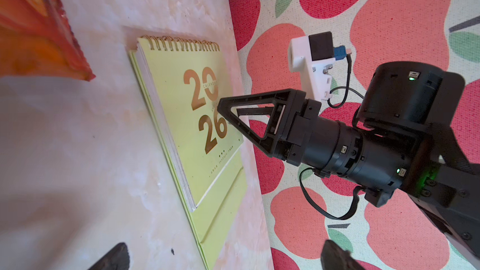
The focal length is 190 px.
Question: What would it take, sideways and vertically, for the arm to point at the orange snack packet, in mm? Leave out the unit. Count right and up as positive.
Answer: (-68, +90)

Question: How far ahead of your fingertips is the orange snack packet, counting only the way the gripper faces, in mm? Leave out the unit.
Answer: 8

